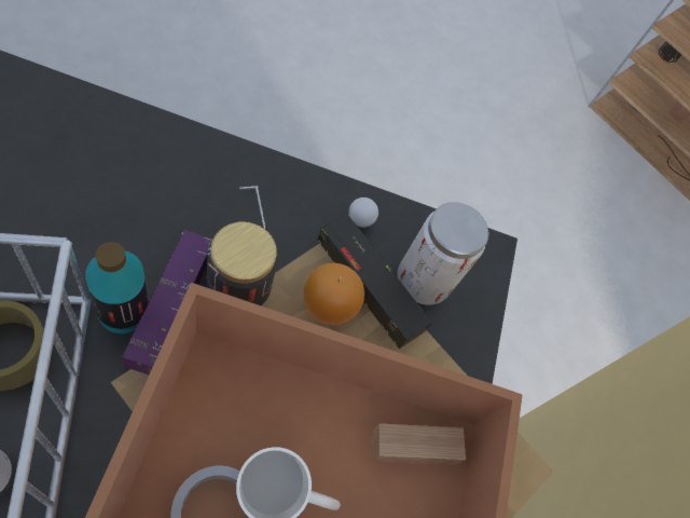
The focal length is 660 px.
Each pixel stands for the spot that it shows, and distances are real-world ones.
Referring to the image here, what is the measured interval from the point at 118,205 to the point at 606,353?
1.610 m

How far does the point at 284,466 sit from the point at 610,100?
7.393 ft

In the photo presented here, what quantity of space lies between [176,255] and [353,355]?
26.5 cm

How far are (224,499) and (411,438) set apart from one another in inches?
8.97

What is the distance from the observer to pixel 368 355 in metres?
0.753

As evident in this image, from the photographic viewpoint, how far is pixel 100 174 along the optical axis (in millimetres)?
918

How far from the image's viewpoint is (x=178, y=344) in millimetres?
730

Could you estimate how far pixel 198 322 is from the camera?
804 millimetres

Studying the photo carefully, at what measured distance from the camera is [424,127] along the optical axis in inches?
89.94

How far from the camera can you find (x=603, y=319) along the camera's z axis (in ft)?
6.766

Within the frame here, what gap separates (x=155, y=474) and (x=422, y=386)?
0.323m

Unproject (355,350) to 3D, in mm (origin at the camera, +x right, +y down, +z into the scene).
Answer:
(12, 104, 750)

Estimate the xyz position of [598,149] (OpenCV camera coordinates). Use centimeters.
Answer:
(93.5, -40.3, 240.7)

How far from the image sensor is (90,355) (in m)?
0.800

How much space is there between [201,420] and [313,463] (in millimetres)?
143

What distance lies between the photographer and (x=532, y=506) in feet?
4.607

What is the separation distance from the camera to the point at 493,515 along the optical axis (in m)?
0.694

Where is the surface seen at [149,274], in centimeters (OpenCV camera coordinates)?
(-25.5, 2.1, 86.4)
